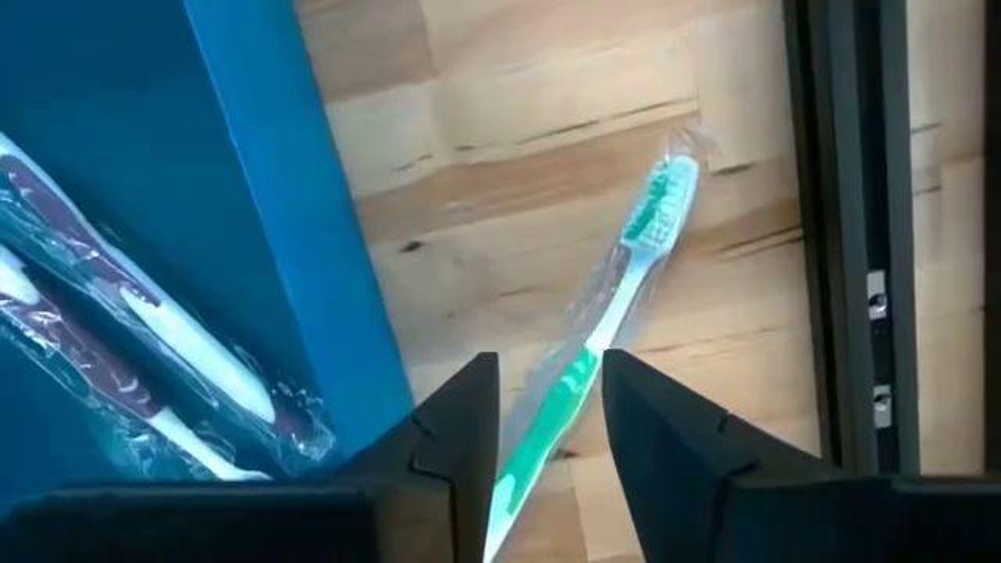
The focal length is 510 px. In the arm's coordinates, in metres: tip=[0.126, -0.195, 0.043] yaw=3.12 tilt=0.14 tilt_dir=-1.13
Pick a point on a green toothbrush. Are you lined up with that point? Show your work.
Green toothbrush: at (602, 338)
Going straight down, the gripper lands at: (554, 299)
Offset right in the image ≈ 0.016 m
Offset up in the image ≈ -0.013 m
Image right, in the arm's axes = (cos(yaw), sin(yaw)) = (cos(3.12), sin(3.12)) = (-1.000, 0.022)
Image up, in the arm's axes = (-sin(yaw), cos(yaw)) = (-0.022, -1.000)
Move = offset right × image right + offset up × image up = 0.016 × (-1.000, 0.022) + (-0.013) × (-0.022, -1.000) = (-0.016, 0.013) m
Goal = tip + move = (0.126, -0.195) + (-0.016, 0.013) = (0.110, -0.182) m
Length of the move = √((-0.016)² + 0.013²) = 0.021 m
Lined up (within 0.02 m)? 0.021 ≥ 0.02, so no
